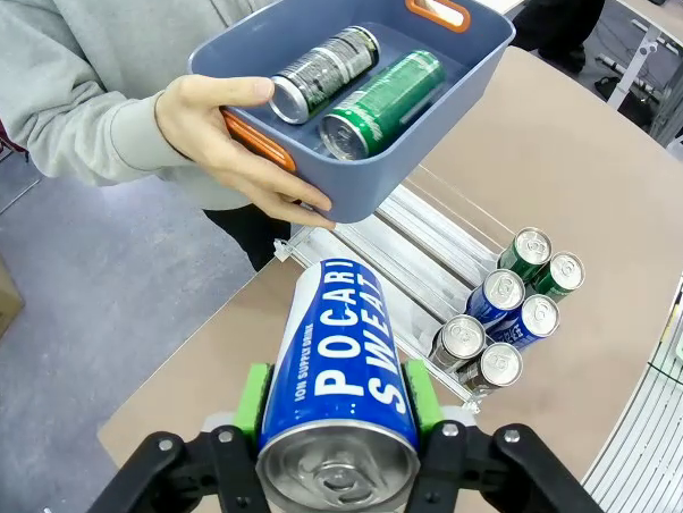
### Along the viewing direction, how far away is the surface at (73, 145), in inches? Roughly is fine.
It's about 14 inches away.

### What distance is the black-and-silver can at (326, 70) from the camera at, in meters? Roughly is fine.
Its depth is about 0.34 meters.

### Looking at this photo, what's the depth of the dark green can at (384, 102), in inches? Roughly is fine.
Its depth is about 13 inches.

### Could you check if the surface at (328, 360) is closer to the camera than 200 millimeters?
Yes

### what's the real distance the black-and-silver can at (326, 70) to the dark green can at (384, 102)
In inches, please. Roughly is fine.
Around 3 inches.

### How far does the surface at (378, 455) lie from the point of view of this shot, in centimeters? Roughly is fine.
Depth: 10 centimeters.

